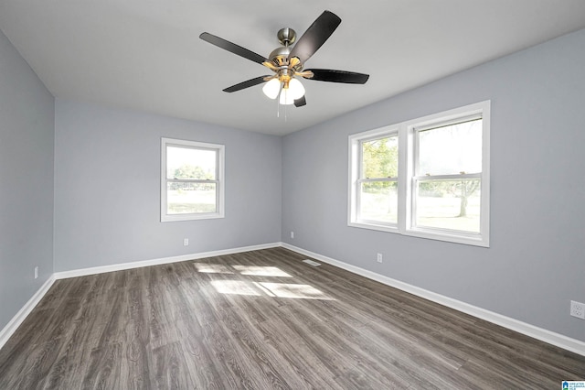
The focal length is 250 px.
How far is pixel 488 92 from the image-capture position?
2482 mm

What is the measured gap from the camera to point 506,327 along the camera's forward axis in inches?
92.0

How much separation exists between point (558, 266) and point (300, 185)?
12.5ft

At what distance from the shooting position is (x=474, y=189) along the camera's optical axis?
2.69 m

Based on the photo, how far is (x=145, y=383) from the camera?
163 centimetres

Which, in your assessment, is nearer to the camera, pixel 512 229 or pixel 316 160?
pixel 512 229

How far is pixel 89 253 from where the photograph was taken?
374cm

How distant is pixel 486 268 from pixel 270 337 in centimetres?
226

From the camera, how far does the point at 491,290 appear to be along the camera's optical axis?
246cm

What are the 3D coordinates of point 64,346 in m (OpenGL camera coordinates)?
(-1.86, -1.23, -2.00)

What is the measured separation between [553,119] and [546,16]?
0.81 meters

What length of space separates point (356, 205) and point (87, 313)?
12.1 ft

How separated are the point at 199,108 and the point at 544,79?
408 centimetres

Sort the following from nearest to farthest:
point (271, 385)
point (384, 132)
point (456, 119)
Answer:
point (271, 385), point (456, 119), point (384, 132)

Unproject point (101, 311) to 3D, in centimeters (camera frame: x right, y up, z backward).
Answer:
(-202, -123, -259)

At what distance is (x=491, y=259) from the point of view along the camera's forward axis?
8.09 ft

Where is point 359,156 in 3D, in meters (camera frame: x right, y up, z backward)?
(1.10, 0.64, -4.03)

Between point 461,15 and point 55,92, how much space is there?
467 cm

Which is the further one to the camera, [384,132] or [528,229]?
[384,132]

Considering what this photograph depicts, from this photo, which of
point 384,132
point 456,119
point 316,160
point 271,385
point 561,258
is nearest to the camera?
point 271,385

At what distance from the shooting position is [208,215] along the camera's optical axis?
4855mm

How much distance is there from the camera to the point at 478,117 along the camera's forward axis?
2.64 metres

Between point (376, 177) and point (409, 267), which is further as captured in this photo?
point (376, 177)
